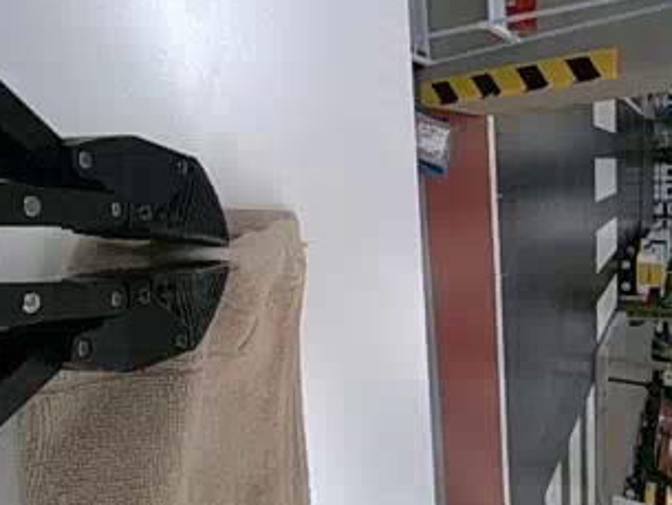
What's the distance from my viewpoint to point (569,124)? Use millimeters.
Close to 4625mm.
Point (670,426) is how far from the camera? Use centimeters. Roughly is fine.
It's about 1071cm away.
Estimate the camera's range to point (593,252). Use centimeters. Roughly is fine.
The camera is 577cm from point (593,252).
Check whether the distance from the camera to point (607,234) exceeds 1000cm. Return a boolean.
False
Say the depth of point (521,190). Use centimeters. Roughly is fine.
Its depth is about 336cm.
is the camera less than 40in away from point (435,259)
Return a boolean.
False
